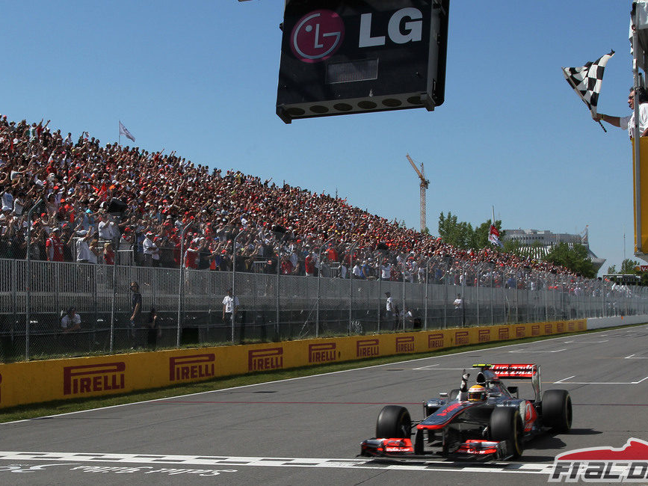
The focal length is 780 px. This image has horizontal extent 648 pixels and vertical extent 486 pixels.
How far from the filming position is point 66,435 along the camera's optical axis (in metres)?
10.9

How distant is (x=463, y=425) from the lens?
847 centimetres

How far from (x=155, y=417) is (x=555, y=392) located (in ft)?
20.9

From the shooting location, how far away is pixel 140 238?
57.8ft

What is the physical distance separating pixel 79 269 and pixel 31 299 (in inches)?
54.7

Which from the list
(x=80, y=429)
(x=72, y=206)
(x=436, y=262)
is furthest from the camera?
(x=436, y=262)

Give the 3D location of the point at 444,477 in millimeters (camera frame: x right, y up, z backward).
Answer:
(1160, -2258, -7503)

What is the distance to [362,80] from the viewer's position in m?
9.03

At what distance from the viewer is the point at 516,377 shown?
10382 mm

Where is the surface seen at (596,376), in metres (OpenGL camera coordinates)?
(6.55, -3.21, -18.75)

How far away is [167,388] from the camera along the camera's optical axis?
17.8m

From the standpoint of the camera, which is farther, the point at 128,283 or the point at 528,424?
the point at 128,283

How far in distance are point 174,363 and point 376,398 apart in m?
5.75

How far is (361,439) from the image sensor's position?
999 cm

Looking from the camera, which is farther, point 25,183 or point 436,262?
point 436,262

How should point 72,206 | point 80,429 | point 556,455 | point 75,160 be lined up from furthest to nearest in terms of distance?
point 75,160, point 72,206, point 80,429, point 556,455

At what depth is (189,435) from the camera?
10.6m

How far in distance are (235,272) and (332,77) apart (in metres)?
12.0

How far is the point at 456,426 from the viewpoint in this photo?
844cm

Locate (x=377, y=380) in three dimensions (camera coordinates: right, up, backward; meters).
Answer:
(1.27, -3.31, -18.66)

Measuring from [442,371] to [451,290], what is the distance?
1465 centimetres

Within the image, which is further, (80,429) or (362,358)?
(362,358)

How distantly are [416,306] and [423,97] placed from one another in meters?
23.6
